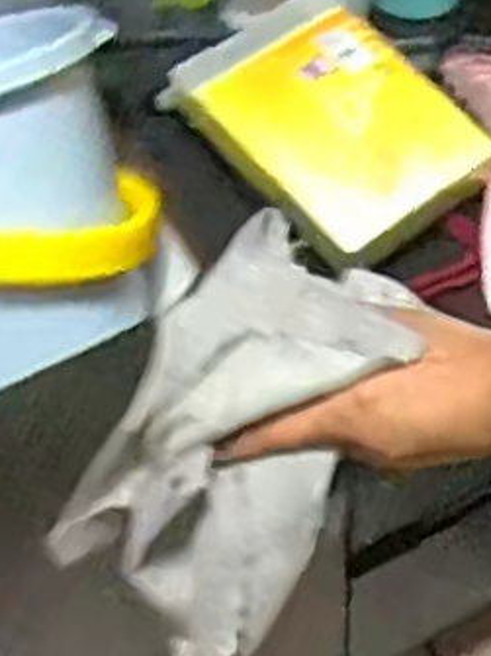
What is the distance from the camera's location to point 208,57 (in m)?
0.750

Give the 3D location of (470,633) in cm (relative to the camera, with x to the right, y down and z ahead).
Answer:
(26.4, 35.6, 133.6)

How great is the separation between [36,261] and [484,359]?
0.288 meters

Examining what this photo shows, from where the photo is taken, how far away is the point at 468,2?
83.6 cm

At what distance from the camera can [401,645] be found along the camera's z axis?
1.331 m

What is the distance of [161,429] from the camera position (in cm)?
55.3

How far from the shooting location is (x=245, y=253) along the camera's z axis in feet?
1.920

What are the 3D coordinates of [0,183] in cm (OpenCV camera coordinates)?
(-17.3, -10.4, 80.7)

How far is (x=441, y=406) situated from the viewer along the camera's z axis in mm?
512

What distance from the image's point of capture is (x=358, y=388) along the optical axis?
52.3cm

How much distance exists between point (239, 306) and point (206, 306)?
1.7 cm

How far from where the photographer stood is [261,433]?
54.0cm

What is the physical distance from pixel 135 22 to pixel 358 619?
758mm

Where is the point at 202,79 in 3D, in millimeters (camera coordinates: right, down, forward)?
(-29, -167, 749)

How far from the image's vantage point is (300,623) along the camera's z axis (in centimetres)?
131.1
